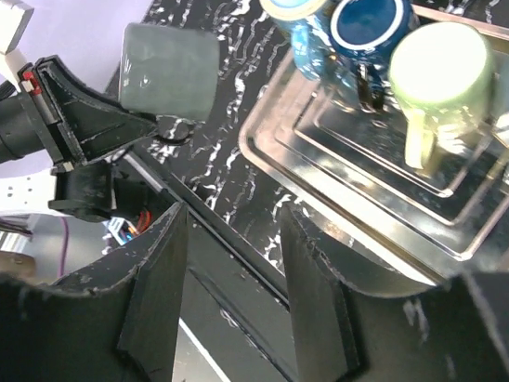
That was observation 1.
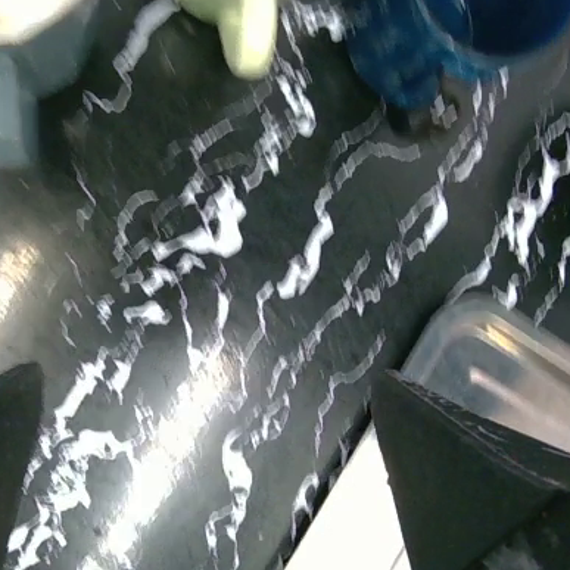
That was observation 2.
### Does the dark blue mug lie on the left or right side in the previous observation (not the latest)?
right

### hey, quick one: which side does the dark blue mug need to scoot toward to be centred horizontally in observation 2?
left

